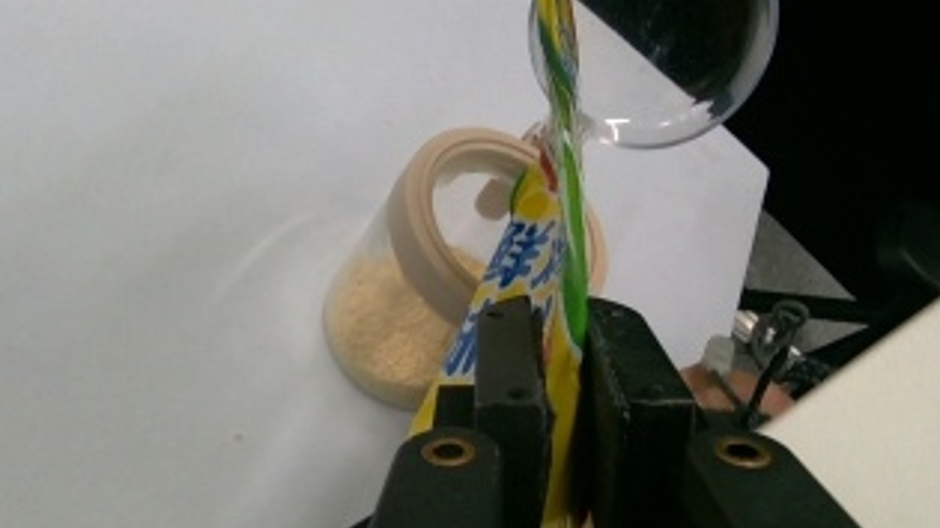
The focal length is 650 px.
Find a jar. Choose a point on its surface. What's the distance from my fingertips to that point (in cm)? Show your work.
Where the fingertips would meet: at (547, 354), depth ≈ 11.2 cm
Jar: at (407, 275), depth ≈ 21.3 cm
Forward = object depth − fingertip depth = 21.3 − 11.2 = 10.1 cm
Right of the fingertips ≈ -3.7 cm
Down from the fingertips ≈ -2.4 cm
Total distance = √(forward² + right² + down²) = √(10.1² + (-3.7)² + (-2.4)²) = 11.0 cm
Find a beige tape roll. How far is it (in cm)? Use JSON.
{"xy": [490, 153], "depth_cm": 23.6}
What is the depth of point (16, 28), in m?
0.261
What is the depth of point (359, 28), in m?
0.353
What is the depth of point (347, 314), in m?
0.266
